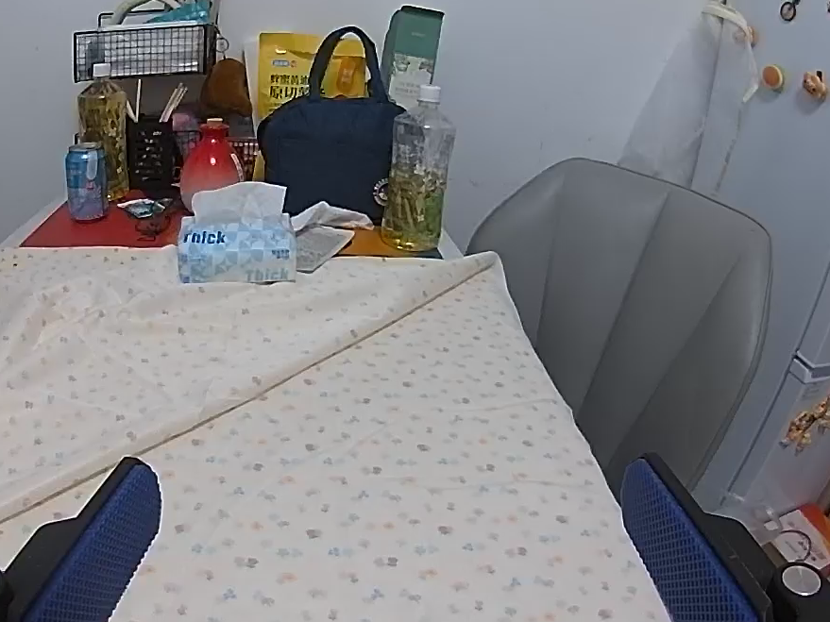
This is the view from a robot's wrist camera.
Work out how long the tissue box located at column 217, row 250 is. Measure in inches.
It's 5.3 in long.
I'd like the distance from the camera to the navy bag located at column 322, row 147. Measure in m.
It's 0.833 m away.
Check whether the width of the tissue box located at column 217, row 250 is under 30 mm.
No.
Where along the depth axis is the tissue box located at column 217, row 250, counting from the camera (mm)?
Its depth is about 634 mm.
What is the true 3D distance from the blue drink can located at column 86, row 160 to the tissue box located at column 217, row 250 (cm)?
It comes to 32.5 cm.
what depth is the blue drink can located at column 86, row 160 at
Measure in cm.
The camera is 76.4 cm from the blue drink can located at column 86, row 160.
